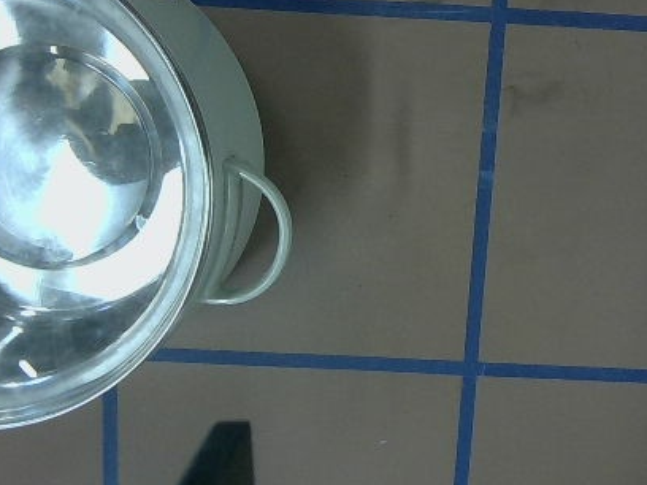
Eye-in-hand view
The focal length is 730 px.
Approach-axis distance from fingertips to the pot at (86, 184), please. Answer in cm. Approx. 25.9 cm.
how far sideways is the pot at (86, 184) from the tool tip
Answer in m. Left: 0.200 m.
